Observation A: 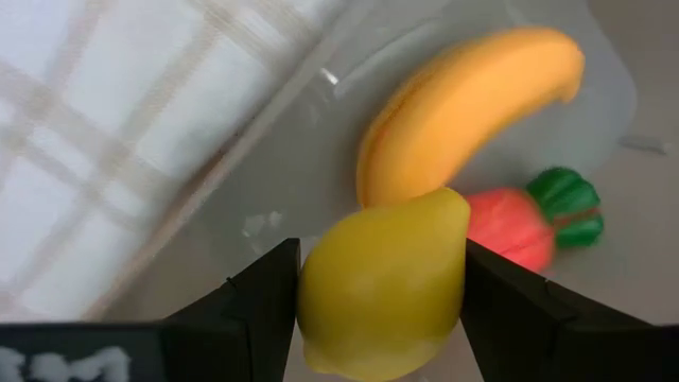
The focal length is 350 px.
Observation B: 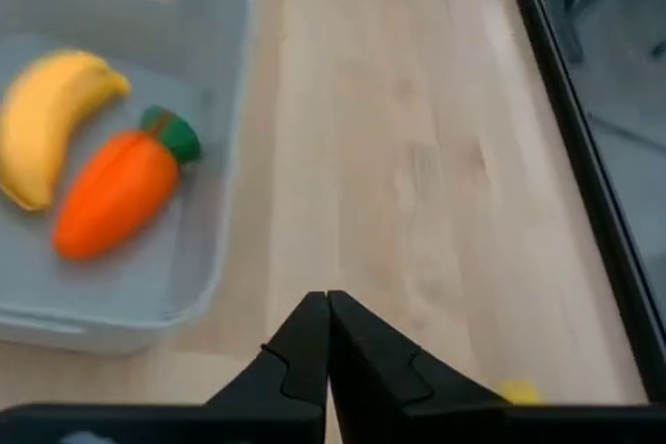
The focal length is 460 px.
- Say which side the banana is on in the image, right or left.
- Left.
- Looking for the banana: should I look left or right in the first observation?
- Right.
